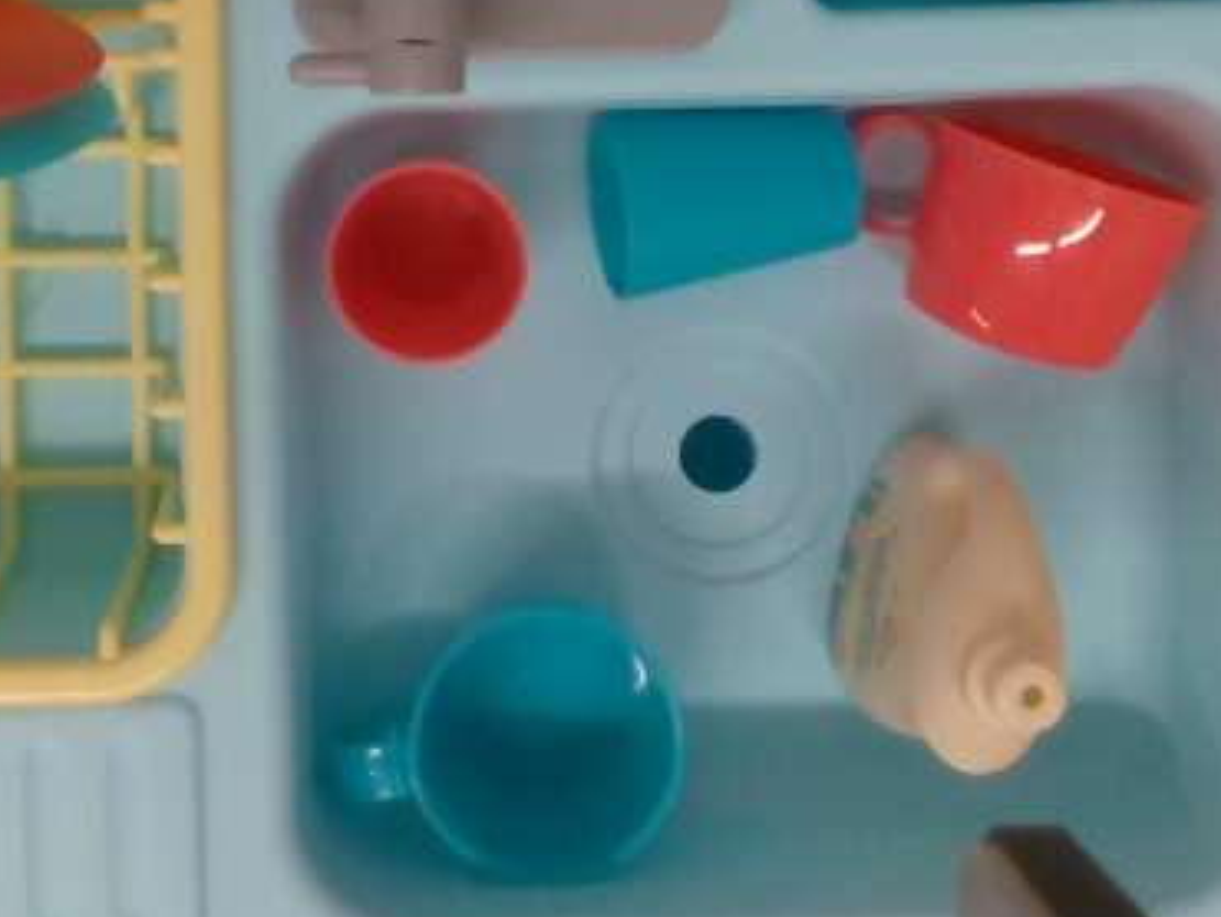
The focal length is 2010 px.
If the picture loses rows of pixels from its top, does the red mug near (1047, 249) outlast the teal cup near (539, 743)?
no

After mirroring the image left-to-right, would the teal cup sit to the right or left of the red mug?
right

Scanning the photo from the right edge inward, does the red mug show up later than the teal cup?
no

